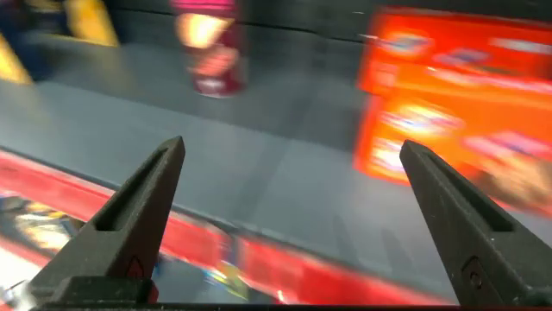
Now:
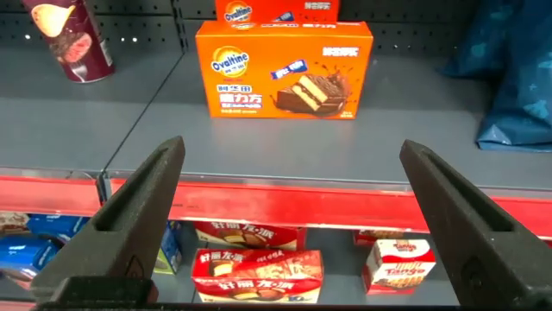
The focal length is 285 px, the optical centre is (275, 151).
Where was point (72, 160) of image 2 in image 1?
[208, 196]
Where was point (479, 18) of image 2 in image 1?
out of view
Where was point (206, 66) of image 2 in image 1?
[380, 119]
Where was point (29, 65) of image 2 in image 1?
[165, 66]
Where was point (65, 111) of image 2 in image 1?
[199, 128]
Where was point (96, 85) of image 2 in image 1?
[228, 101]
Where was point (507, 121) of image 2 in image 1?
out of view
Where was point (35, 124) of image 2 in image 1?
[171, 140]
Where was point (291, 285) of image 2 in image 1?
out of view
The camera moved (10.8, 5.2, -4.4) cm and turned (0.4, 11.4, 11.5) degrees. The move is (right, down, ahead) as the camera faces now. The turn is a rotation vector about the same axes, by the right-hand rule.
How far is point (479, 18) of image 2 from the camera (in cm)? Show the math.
Same point in image 1: out of view, so can't triangulate
Depth by eye ~ 39.2 cm
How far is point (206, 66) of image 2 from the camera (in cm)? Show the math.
Same point in image 1: (380, 119)
Lens distortion: small
Corrected for the turn = (380, 119) rotated by (-0.4, -11.4, -11.5) degrees = (312, 109)
Shift in x = 312 - 206 = 106 px
Pixels from centre = 312 - 275 = 37 px
Depth = (focal length * move right - pixels from centre * move ahead) / shift = (285 * 10.8 - 37 * (-4.4)) / 106 = (3078 - (-162.8)) / 106 = 3240.8 / 106 = 30.6 cm
